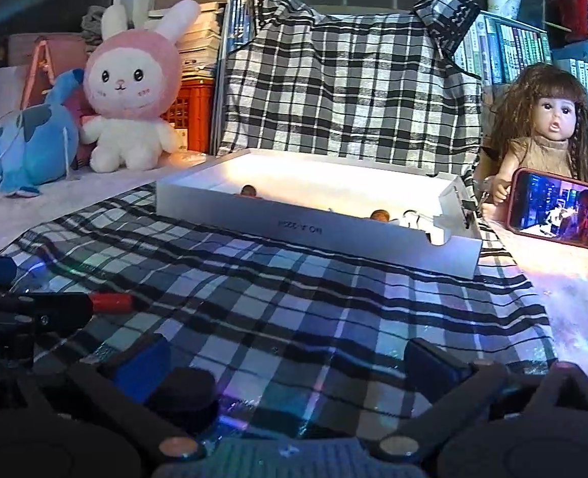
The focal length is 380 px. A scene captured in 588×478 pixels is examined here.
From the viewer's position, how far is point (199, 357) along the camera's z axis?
185 millimetres

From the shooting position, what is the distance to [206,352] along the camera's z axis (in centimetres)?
18.9

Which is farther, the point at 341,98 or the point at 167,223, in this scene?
the point at 341,98

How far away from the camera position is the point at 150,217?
35.9cm

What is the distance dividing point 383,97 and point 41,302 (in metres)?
0.506

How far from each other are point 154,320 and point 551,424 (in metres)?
0.206

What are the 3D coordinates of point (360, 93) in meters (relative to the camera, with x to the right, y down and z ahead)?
(0.098, -0.217, 0.527)

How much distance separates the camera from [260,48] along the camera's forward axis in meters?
0.552

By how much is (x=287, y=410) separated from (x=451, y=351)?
0.107 meters

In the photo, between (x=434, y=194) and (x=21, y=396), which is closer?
(x=21, y=396)

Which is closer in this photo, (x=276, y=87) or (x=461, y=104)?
(x=461, y=104)

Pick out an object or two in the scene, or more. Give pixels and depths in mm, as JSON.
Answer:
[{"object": "white box", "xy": [315, 224], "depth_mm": 309}]

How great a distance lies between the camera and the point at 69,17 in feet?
2.189

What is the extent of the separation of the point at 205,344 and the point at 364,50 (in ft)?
1.637

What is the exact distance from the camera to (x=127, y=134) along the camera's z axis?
0.552 meters

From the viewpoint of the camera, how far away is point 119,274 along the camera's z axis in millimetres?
258

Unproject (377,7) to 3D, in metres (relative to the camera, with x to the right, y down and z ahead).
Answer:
(0.198, -0.548, 0.758)

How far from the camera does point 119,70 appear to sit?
48.7 cm
